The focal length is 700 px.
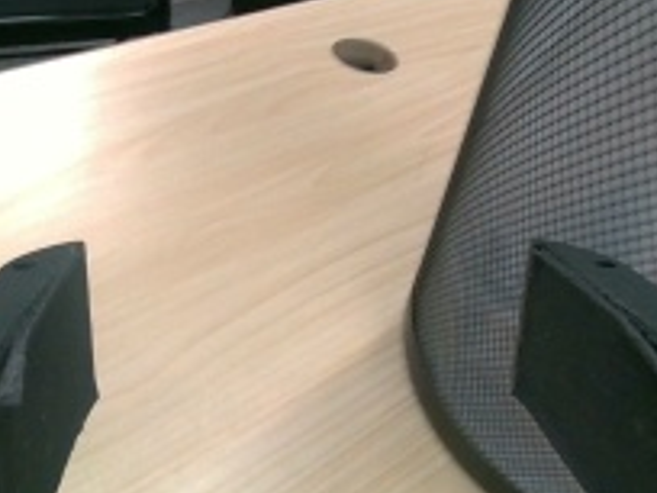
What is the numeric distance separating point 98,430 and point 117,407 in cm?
1.2

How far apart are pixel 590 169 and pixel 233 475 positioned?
0.533 feet

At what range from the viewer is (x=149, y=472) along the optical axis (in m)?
0.253

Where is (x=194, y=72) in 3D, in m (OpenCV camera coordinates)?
(-0.089, -0.115, 0.455)

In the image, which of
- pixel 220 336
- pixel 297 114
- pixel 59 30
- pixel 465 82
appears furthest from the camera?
pixel 59 30

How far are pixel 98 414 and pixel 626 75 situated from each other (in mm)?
212

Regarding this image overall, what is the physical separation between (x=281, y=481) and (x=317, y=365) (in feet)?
0.189

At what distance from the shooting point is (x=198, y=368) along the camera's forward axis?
29.0 cm

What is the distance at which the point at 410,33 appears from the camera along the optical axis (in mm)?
562

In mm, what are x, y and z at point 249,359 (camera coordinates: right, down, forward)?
(-35, 49, 300)

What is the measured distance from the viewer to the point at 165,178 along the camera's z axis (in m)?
0.373

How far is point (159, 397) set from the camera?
10.84 inches

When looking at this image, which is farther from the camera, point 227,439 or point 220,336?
point 220,336

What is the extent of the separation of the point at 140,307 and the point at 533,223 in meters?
0.169

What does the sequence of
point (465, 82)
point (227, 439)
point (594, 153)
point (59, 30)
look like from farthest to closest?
point (59, 30), point (465, 82), point (227, 439), point (594, 153)

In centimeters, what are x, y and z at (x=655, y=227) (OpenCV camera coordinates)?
(8.7, -0.5, 20.2)

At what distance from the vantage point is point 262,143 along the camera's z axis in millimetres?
415

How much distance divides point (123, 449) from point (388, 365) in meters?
0.121

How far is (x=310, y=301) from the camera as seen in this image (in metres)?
0.333

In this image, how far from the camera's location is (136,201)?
35.4 centimetres

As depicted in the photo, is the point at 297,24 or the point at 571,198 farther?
the point at 297,24

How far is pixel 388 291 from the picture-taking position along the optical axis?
350mm

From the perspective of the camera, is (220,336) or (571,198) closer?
(571,198)
